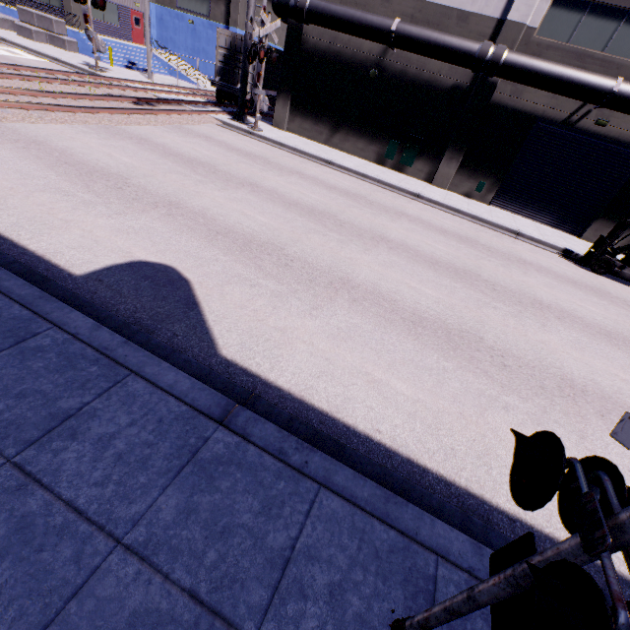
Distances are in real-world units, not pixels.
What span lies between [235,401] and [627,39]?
21560 mm

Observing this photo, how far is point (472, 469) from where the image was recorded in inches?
164

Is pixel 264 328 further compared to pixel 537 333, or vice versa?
pixel 537 333

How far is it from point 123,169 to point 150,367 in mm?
8168

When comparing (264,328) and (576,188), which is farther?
(576,188)

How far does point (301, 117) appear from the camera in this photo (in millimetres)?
20062

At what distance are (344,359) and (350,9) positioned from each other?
19046 millimetres

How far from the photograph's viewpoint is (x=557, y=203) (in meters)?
17.2

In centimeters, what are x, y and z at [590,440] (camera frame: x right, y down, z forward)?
(452, 206, 518)

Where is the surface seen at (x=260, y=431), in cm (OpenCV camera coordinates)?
(-61, 130, 350)

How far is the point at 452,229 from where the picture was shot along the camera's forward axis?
13164 mm

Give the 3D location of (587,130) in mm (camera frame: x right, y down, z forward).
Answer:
(13130, -8904, 15195)

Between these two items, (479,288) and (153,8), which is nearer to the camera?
(479,288)

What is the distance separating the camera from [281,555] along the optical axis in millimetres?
2680

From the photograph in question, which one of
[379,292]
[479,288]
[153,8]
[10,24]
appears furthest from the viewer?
[153,8]

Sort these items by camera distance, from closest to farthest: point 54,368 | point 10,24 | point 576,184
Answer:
point 54,368
point 576,184
point 10,24

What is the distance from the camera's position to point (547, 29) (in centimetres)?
1427

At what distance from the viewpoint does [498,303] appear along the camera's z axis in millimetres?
8508

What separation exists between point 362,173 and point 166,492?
16.7m

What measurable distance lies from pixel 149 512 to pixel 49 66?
91.0 feet

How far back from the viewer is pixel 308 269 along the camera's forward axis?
7.33 m

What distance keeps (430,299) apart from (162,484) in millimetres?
6674

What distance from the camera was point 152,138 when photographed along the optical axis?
12562 mm
